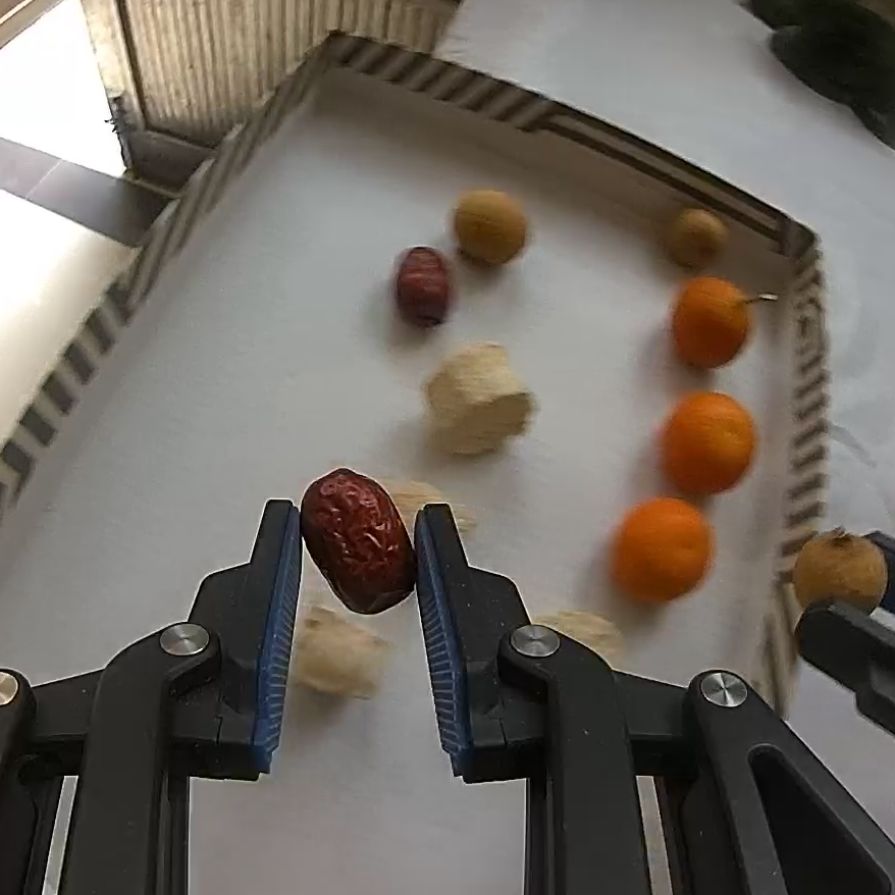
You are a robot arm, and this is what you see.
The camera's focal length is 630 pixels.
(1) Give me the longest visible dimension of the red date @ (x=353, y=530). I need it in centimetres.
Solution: roughly 3 centimetres
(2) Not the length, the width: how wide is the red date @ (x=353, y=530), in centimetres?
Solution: roughly 2 centimetres
